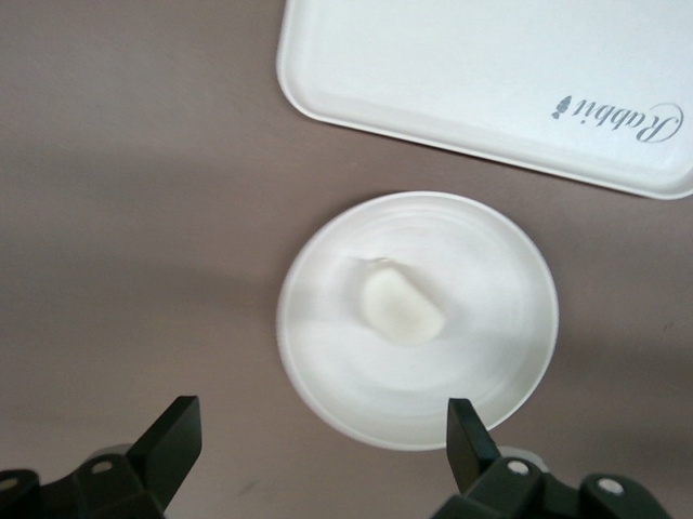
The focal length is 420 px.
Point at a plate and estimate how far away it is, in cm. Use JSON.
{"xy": [468, 264], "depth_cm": 31.2}
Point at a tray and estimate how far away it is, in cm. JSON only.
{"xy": [574, 91], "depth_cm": 28.1}
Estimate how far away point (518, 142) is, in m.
0.291
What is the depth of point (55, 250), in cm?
32.6
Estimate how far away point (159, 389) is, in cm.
35.2
